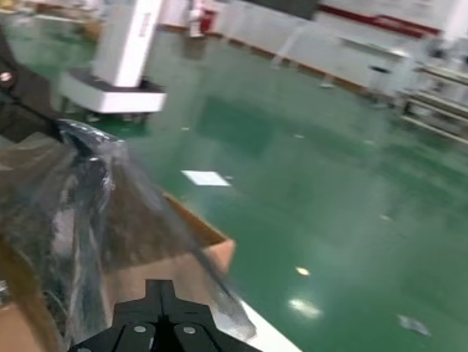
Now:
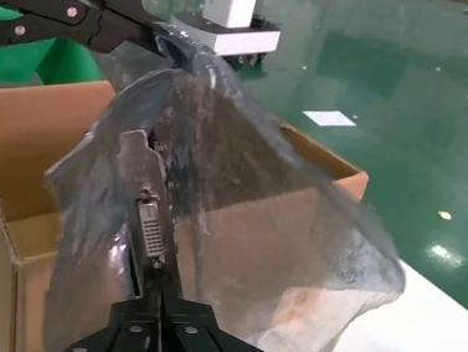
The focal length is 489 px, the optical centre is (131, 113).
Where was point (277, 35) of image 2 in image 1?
[161, 96]
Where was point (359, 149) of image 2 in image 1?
[232, 209]
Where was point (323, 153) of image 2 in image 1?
[199, 223]
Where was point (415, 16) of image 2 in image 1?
[281, 87]
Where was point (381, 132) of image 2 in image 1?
[251, 192]
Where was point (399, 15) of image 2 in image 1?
[268, 85]
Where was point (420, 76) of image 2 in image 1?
[284, 142]
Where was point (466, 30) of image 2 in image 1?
[321, 103]
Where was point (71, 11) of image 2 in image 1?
out of view
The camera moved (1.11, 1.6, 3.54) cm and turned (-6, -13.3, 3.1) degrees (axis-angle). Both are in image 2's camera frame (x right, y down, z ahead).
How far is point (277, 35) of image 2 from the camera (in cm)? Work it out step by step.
Match in image 1: (161, 96)
Lens distortion: small
Without the rotation = (161, 96) rotated by (6, 13.3, -3.1) degrees = (277, 37)
Parallax in y = 37 − 35 = 2 px, too small to triangulate
Depth by eye ≈ 329.6 cm
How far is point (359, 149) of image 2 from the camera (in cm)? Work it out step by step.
Match in image 1: (232, 209)
Lens distortion: small
Without the rotation = (232, 209) rotated by (6, 13.3, -3.1) degrees = (360, 153)
Parallax in y = 153 − 149 = 4 px, too small to triangulate
Depth by eye ≈ 236.3 cm
